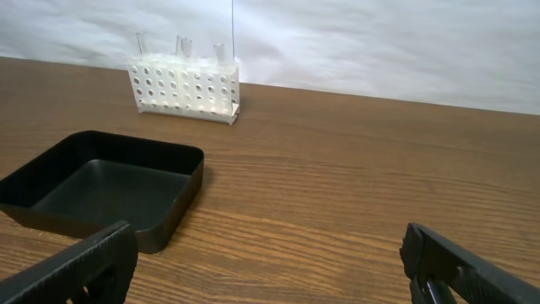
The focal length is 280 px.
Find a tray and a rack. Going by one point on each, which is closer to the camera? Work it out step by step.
Tray: at (100, 190), depth ≈ 33.2 cm
Rack: at (186, 84), depth ≈ 43.6 cm
Depths: 33.2 < 43.6
Answer: tray
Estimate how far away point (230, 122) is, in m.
0.47
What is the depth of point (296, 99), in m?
0.57
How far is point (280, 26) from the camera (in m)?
0.55
